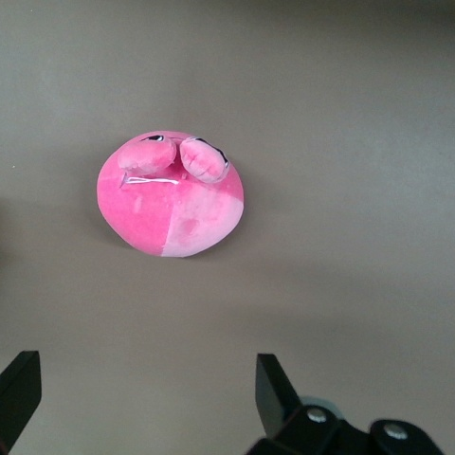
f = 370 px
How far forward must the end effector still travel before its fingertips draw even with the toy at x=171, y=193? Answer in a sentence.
The approach-axis offset between the TCP and the toy at x=171, y=193 is 25.2 centimeters.

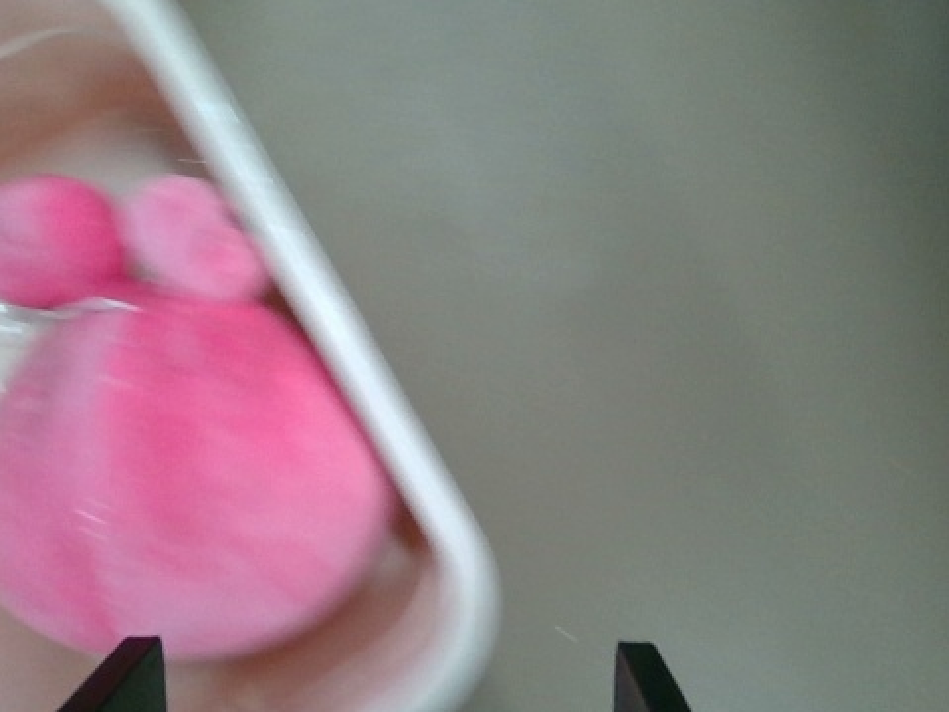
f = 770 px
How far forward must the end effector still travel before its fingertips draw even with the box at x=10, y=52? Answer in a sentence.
The approach-axis offset between the TCP and the box at x=10, y=52 is 20.0 centimeters.

